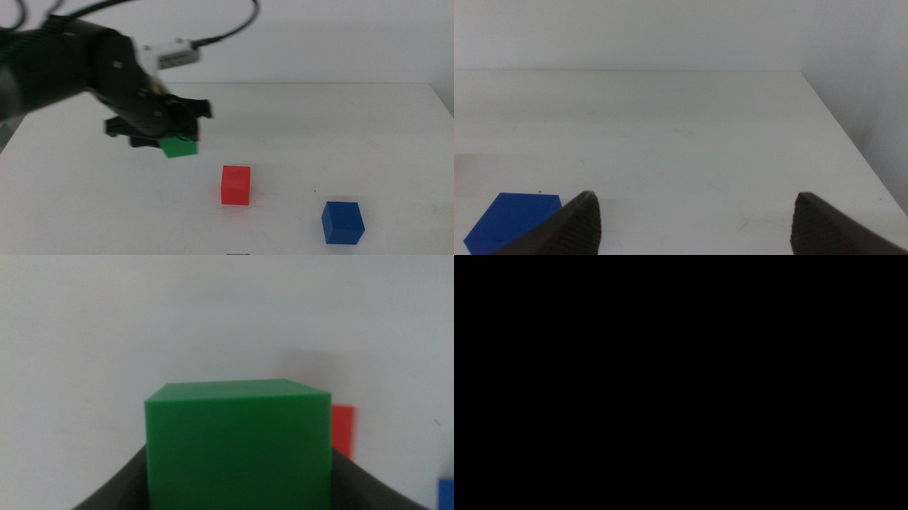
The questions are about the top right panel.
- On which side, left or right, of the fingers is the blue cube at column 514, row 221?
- With respect to the fingers, the blue cube at column 514, row 221 is located on the left.
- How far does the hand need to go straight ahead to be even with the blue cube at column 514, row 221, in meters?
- In the pointing direction, the distance still to close between the jaws and the blue cube at column 514, row 221 is 0.099 meters.
